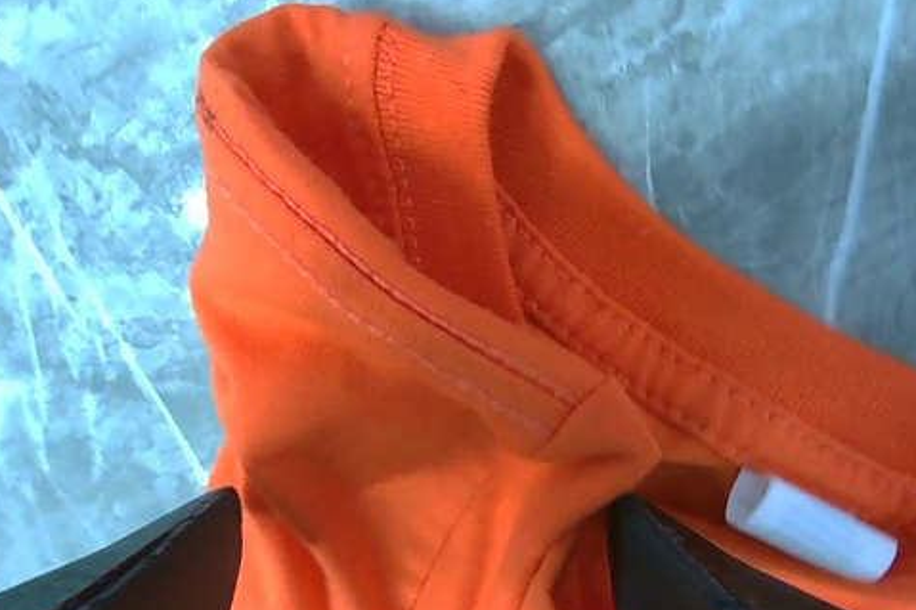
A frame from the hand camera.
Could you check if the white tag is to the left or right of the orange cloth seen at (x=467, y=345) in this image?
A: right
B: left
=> A
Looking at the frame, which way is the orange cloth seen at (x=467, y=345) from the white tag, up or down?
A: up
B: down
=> A
